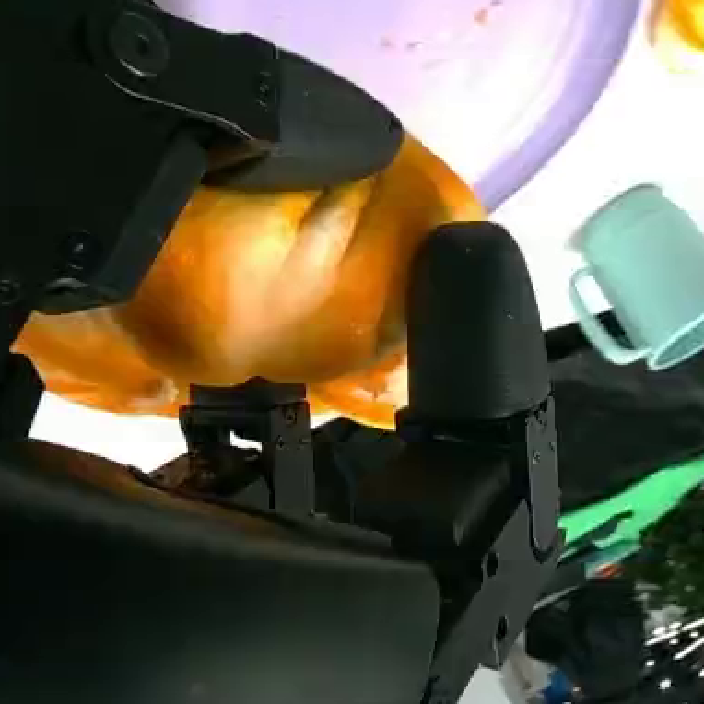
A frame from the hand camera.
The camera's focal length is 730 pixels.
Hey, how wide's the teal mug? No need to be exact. approx. 11 cm
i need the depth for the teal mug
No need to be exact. approx. 42 cm
